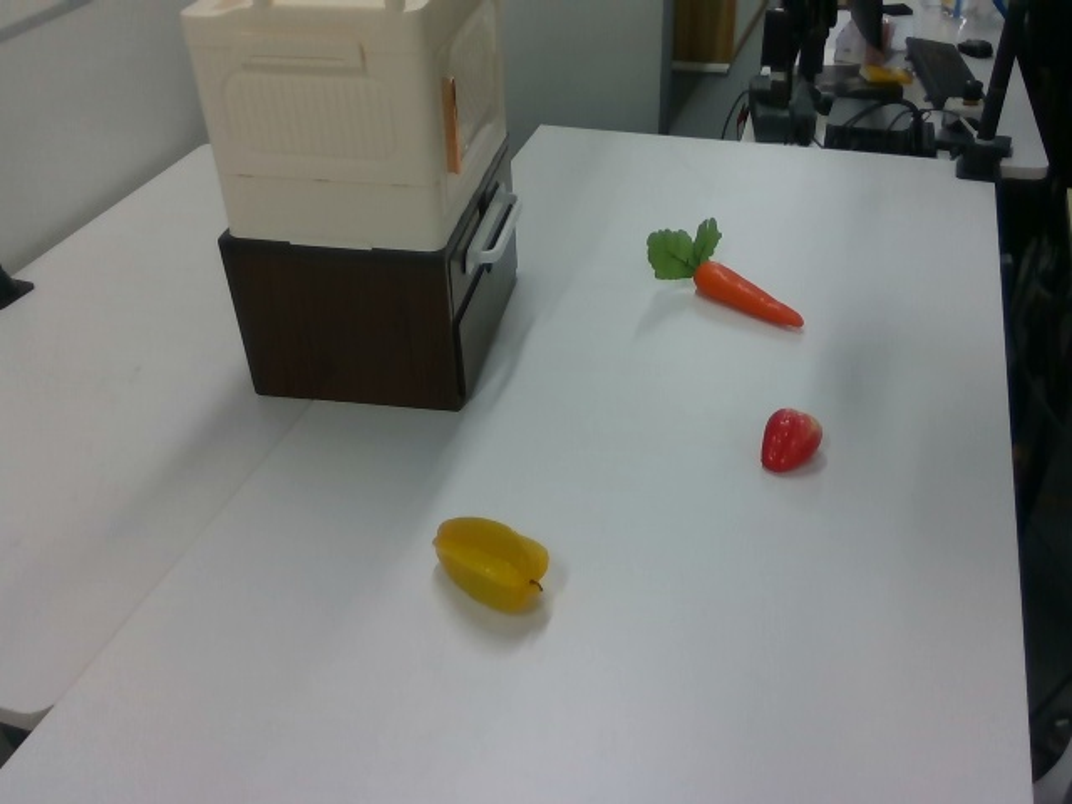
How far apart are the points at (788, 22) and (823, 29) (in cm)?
10.7
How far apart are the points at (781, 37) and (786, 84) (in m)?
0.06
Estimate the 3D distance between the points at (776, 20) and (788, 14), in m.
0.01
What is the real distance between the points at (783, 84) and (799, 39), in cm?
4.9
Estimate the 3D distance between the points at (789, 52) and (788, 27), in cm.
3.8
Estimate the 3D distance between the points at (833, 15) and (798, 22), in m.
0.10
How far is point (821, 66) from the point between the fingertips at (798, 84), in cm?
4.5
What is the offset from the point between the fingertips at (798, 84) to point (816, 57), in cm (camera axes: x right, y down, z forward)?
2.5, -3.6, 1.5
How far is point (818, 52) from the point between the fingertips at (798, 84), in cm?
4.9
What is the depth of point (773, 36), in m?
1.08
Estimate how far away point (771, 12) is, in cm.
107.5
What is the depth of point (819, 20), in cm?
114.0
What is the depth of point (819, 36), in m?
1.17
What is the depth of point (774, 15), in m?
1.07
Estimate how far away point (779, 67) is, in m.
1.09
